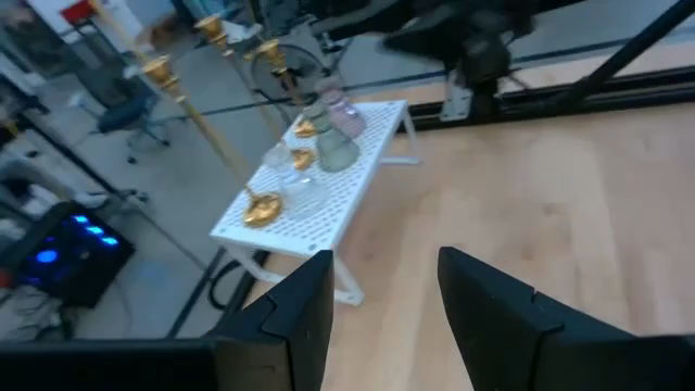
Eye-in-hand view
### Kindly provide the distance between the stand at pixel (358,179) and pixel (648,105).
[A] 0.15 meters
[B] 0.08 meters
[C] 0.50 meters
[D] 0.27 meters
[C] 0.50 meters

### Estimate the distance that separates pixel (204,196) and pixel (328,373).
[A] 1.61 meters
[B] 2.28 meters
[B] 2.28 meters

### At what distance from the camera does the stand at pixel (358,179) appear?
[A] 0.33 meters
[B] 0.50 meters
[B] 0.50 meters

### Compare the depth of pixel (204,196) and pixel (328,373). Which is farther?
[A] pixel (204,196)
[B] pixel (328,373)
[A] pixel (204,196)

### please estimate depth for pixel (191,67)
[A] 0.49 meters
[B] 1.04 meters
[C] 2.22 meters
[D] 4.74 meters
[D] 4.74 meters

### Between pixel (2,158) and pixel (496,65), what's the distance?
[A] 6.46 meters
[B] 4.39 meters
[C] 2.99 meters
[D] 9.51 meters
[C] 2.99 meters

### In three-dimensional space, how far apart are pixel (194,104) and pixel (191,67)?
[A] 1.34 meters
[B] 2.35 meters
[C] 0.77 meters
[A] 1.34 meters

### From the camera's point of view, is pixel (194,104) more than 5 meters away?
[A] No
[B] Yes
[A] No

